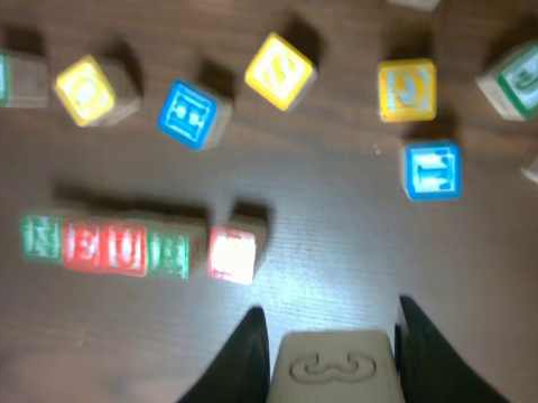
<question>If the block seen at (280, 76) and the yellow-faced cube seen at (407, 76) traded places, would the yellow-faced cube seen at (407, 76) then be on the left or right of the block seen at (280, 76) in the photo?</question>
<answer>Left.</answer>
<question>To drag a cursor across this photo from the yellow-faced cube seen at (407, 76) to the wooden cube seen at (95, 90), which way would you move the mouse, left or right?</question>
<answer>Left.</answer>
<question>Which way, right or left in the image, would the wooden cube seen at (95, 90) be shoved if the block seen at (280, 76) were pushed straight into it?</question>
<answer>Left.</answer>
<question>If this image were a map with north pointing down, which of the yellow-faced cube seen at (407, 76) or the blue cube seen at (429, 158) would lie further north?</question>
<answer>The blue cube.</answer>
